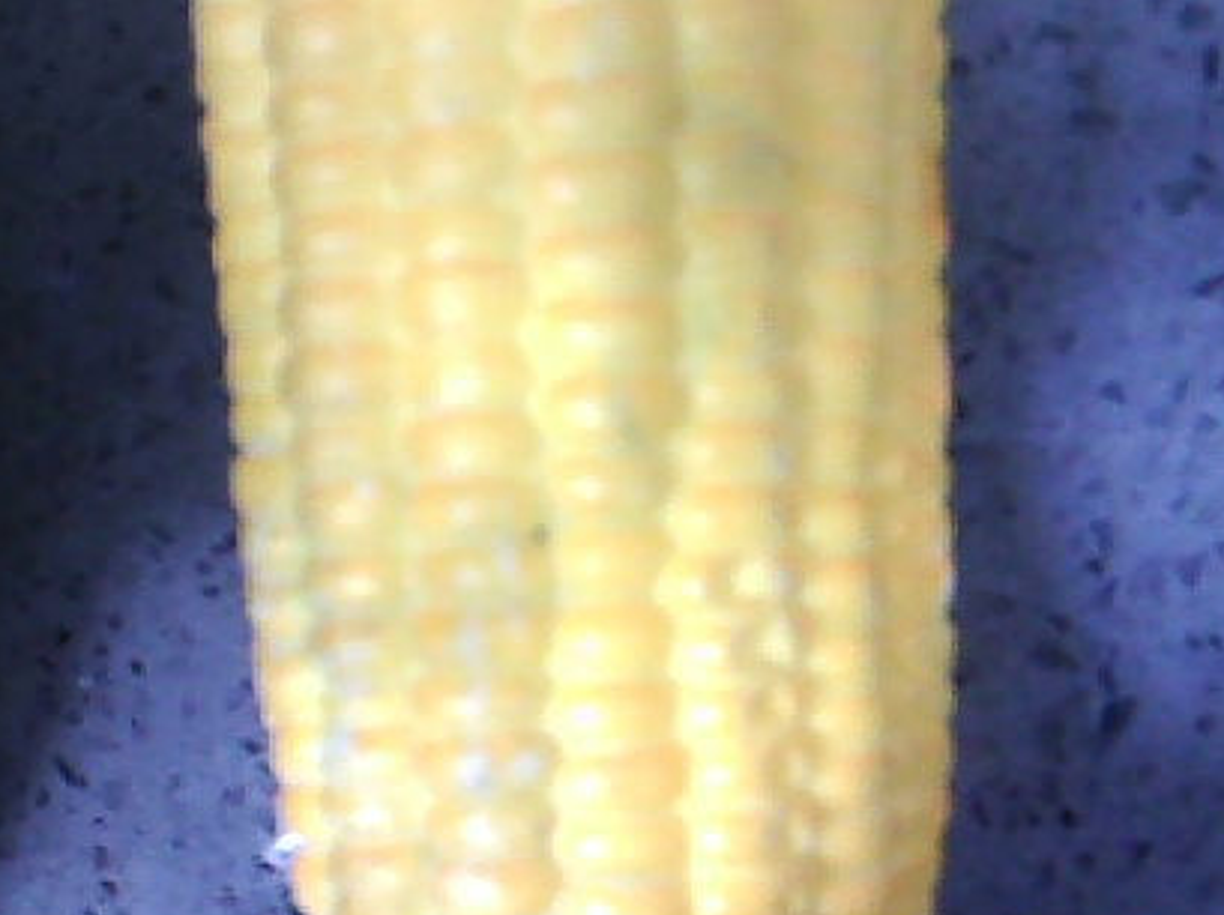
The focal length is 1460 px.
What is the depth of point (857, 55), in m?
0.078
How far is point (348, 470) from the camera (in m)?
0.081
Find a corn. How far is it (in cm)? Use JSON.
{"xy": [588, 548], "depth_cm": 7.9}
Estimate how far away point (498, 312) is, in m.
0.077
